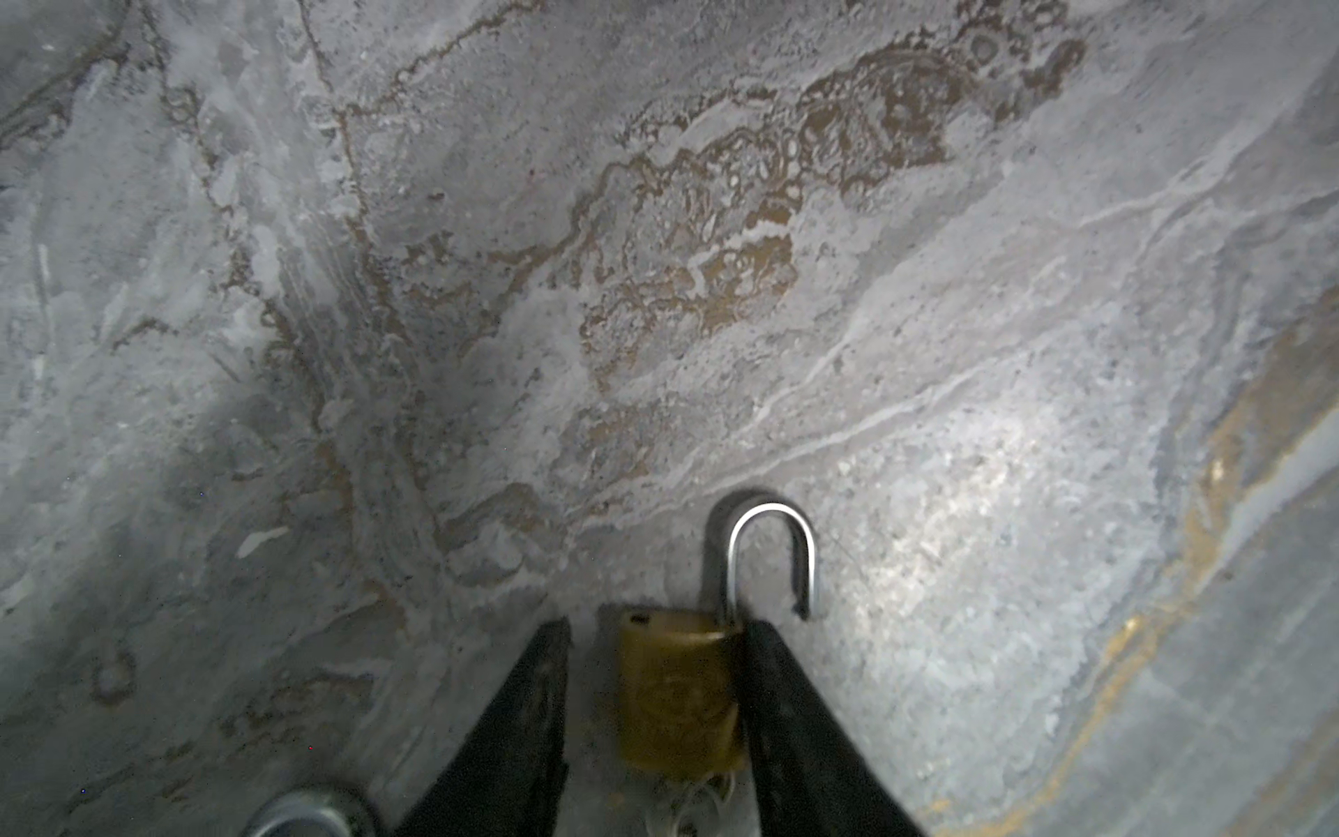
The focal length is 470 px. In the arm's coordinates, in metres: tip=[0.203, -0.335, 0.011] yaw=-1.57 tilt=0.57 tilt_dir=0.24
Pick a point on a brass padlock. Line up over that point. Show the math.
Brass padlock: pixel (677, 696)
Spot straight below the gripper: (654, 662)
Error right in the picture ≈ 0.005 m
Error up in the picture ≈ -0.004 m
Picture right, in the arm's axes = (cos(yaw), sin(yaw)) = (cos(-1.57), sin(-1.57)) = (0.001, -1.000)
Picture up, in the arm's axes = (-sin(yaw), cos(yaw)) = (1.000, 0.001)
Move = error right × picture right + error up × picture up = 0.005 × (0.001, -1.000) + (-0.004) × (1.000, 0.001) = (-0.004, -0.005) m
Goal = tip + move = (0.203, -0.335) + (-0.004, -0.005) = (0.199, -0.340) m
Length of the move = √((-0.004)² + (-0.005)²) = 0.006 m
Lined up to begin with (within 0.02 m)? 0.006 < 0.02, so yes
